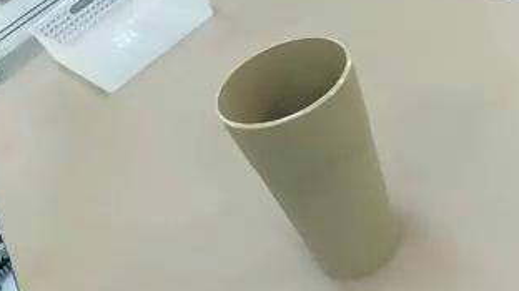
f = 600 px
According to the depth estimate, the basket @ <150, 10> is 752 millimeters from the camera.
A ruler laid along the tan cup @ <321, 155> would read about 168 millimeters.
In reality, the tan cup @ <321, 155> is 69 millimeters wide.
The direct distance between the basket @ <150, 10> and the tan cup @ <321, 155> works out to 512 millimeters.
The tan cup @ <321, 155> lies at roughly 337 millimeters from the camera.
